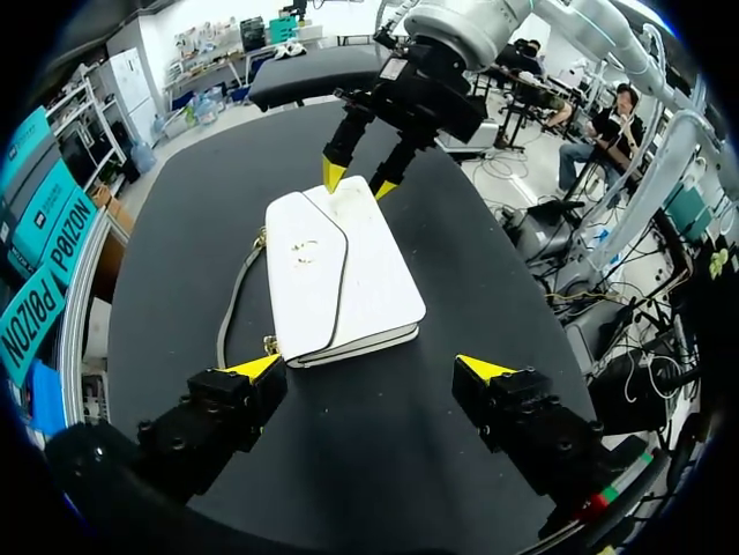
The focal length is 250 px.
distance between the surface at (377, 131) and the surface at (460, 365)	515 mm
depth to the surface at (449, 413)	213 mm
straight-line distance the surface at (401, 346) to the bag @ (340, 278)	98 mm
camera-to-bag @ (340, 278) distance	228 mm
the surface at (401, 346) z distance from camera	251 mm
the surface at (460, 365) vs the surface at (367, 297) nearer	the surface at (460, 365)
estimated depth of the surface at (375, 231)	258 mm
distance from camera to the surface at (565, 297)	855 mm
